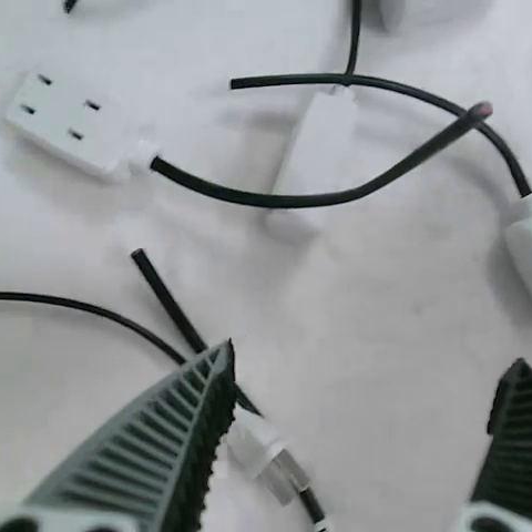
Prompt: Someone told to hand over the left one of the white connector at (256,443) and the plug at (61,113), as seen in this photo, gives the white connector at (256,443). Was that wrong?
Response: yes

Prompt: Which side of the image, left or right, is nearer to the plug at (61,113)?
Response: left

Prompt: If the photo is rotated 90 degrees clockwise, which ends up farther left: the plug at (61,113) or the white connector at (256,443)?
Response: the white connector

